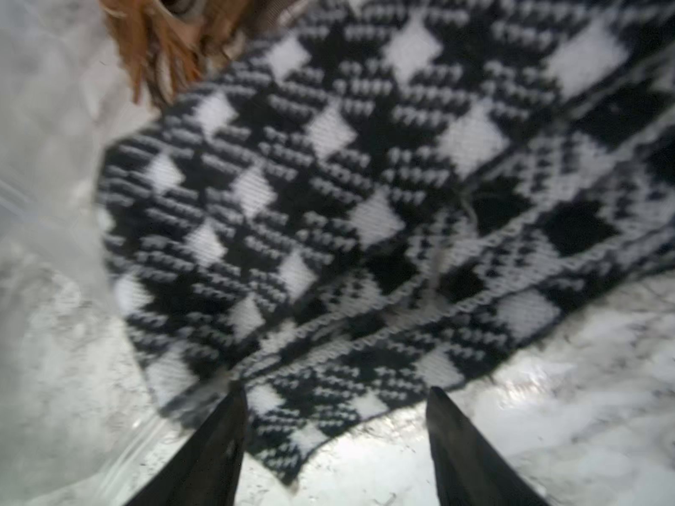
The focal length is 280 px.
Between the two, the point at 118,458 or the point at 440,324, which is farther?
the point at 118,458

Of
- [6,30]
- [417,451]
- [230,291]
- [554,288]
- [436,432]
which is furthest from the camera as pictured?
[6,30]

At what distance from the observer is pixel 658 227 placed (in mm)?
93

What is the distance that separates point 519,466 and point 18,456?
1.401 feet

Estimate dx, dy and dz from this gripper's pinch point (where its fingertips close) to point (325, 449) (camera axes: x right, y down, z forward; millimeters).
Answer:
(-10, 69, 89)

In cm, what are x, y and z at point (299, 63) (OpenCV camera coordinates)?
(-1.6, -7.4, 11.7)

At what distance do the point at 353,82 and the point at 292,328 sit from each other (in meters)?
0.101

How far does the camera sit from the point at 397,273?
0.381ft

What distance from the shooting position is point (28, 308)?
0.933 ft

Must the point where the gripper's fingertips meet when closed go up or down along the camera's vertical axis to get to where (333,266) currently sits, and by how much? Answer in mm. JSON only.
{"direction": "up", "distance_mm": 44}

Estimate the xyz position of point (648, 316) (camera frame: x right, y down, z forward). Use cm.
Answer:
(15.3, 2.9, 13.8)

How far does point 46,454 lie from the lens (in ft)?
0.869

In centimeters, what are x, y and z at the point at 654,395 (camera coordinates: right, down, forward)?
(15.3, 6.4, 13.6)

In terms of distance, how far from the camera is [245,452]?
156 millimetres

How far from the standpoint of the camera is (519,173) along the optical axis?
0.095 m

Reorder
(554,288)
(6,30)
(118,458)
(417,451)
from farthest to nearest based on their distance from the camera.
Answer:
(6,30) > (118,458) > (417,451) > (554,288)

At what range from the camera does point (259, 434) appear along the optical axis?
15.7cm

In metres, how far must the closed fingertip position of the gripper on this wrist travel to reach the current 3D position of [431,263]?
0.060

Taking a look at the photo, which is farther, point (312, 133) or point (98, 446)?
point (98, 446)

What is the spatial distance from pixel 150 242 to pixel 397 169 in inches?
4.33

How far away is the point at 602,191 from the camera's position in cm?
9.3

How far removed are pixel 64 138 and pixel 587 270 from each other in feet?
1.386

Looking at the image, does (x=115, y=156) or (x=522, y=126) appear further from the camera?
(x=115, y=156)

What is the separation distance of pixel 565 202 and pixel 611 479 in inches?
5.54

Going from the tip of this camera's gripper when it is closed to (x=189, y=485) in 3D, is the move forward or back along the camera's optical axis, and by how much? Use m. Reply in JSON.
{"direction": "back", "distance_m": 0.035}

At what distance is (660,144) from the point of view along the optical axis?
0.279 ft

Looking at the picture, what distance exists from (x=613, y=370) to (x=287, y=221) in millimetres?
174
